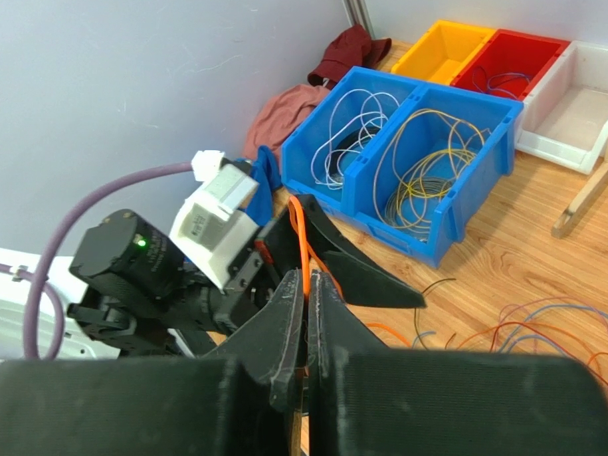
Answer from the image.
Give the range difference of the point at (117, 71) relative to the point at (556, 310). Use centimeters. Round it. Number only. 18
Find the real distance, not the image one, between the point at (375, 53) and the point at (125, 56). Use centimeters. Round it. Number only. 49
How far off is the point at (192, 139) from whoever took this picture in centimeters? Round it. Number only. 85
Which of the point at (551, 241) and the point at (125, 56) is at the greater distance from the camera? point at (125, 56)
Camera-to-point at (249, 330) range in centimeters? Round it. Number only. 9
